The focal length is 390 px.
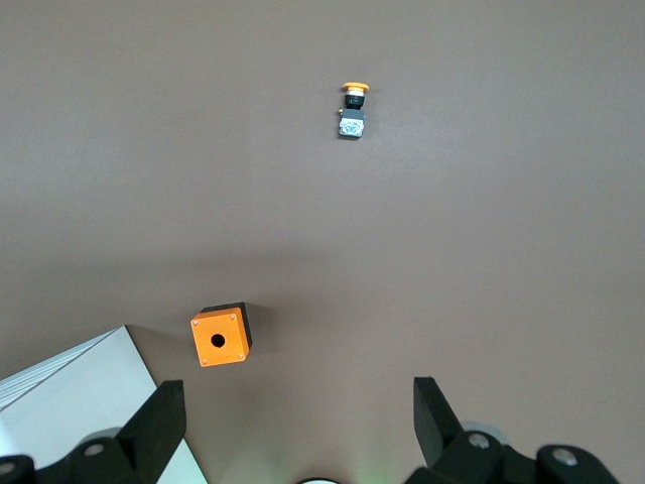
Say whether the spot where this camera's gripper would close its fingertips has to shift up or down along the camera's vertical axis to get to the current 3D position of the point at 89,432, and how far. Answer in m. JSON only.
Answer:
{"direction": "down", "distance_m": 0.176}

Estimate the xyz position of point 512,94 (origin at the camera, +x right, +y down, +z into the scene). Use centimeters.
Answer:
(28.9, -23.0, 59.6)

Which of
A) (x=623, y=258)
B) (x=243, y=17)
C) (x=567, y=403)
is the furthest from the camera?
(x=567, y=403)

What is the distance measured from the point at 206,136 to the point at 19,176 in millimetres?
316

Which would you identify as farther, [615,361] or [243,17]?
[615,361]

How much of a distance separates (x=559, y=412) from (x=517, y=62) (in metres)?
0.59

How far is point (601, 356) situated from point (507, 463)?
713 mm

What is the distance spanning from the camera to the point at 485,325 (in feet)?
2.14

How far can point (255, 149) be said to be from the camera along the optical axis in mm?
617

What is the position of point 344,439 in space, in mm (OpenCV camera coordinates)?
(34, 347, 689)

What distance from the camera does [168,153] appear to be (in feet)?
2.03

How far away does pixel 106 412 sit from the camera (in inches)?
20.76

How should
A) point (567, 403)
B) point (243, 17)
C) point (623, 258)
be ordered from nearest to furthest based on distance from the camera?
point (243, 17), point (623, 258), point (567, 403)

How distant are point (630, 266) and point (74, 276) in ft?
3.03

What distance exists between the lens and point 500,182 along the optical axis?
2.024ft

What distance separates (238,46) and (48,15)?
0.29 meters

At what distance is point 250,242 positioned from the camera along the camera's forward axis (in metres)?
0.64

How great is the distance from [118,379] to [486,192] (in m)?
0.64

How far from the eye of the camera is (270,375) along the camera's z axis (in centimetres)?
67.3

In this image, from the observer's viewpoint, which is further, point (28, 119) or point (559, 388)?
point (559, 388)

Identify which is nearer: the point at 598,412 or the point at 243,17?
the point at 243,17

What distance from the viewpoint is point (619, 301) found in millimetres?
642

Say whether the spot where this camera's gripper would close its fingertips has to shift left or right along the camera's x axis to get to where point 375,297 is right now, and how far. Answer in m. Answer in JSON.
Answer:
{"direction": "right", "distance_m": 0.095}

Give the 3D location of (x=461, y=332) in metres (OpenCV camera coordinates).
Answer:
(0.229, 0.149, 0.655)

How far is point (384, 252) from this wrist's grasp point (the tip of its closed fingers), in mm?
488

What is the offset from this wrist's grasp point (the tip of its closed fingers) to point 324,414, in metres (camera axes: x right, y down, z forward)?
(0.009, 0.241, 0.519)

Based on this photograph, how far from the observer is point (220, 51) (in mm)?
595
